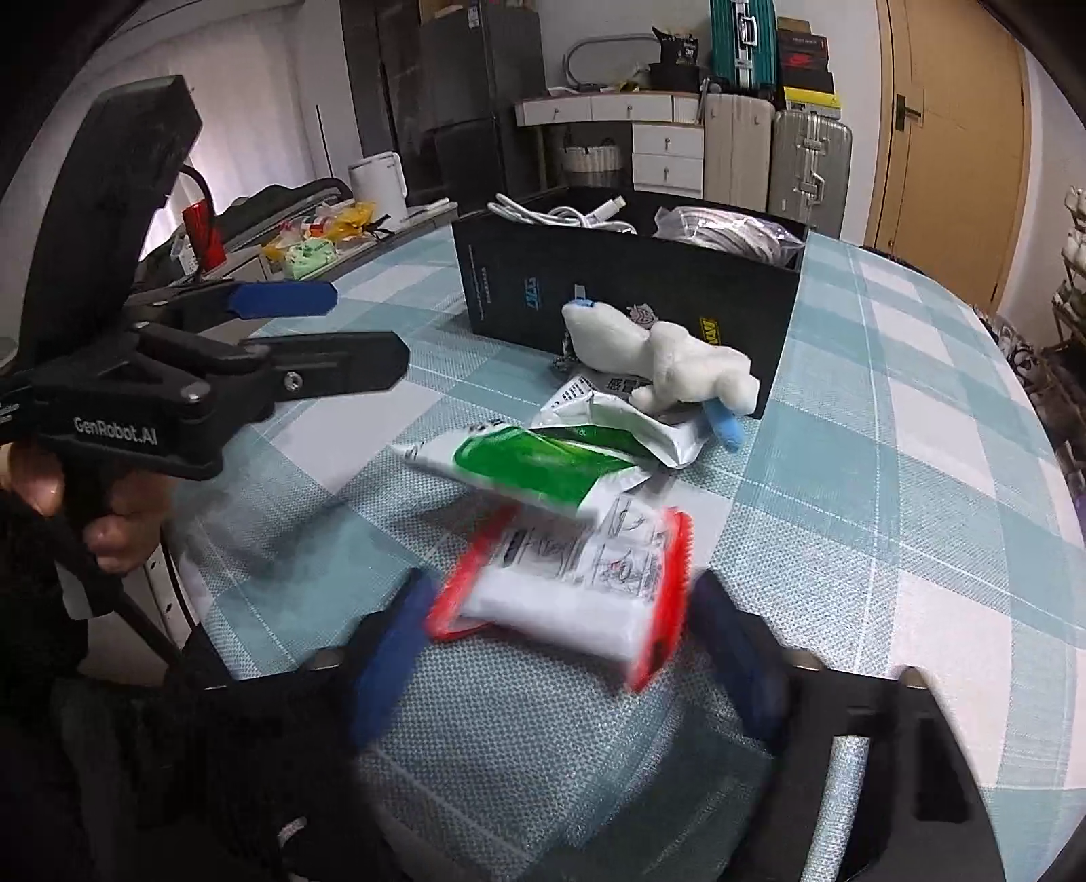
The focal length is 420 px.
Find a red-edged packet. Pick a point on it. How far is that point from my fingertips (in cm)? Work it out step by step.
Where the fingertips would meet: pixel (566, 585), depth ≈ 12.9 cm
Red-edged packet: pixel (605, 592), depth ≈ 10.6 cm
Forward = object depth − fingertip depth = 10.6 − 12.9 = -2.3 cm
Right of the fingertips ≈ 1.0 cm
Down from the fingertips ≈ -0.4 cm
Straight-line distance = √(forward² + right² + down²) = √((-2.3)² + 1.0² + (-0.4)²) = 2.5 cm
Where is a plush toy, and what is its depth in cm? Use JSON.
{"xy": [680, 366], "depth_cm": 14.1}
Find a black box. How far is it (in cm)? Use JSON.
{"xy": [518, 271], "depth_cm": 19.5}
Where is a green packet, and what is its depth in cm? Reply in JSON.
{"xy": [556, 475], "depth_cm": 11.0}
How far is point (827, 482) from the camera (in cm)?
15.2
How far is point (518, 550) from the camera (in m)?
0.118
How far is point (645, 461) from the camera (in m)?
0.165
